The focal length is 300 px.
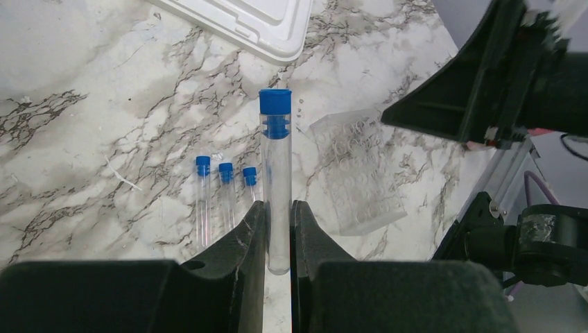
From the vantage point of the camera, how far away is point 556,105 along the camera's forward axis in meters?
0.206

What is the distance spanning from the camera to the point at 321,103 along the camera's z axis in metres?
0.361

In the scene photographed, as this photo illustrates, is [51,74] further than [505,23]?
Yes

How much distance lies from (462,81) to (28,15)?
13.40 inches

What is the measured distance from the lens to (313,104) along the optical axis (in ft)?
1.166

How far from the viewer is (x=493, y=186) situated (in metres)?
0.512

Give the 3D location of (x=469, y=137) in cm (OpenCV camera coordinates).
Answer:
(13.2, -2.5, 22.8)

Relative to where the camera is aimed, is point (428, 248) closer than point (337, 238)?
No

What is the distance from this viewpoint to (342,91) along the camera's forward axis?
15.06 inches

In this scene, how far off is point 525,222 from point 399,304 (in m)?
0.432

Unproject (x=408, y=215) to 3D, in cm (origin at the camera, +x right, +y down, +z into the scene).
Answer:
(15.0, 6.1, 40.0)

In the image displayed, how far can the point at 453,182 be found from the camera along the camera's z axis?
0.463m

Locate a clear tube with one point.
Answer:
(276, 173)

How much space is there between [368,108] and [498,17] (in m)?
0.207

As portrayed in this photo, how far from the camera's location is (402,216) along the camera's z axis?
1.294ft

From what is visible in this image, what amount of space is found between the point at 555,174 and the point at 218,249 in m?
0.754

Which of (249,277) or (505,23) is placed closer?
(249,277)

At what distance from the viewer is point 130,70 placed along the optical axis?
262mm

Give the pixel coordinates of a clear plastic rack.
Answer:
[357, 180]
